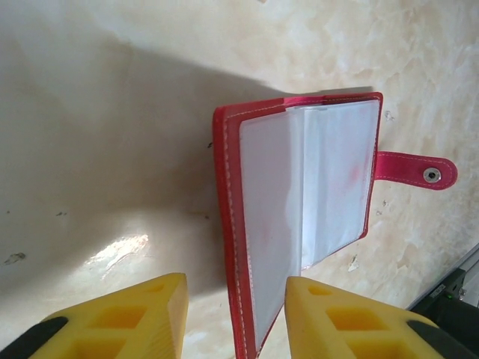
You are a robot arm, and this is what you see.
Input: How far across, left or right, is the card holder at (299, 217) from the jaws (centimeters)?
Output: 3 cm right
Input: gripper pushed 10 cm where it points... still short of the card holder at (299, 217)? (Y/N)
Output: N
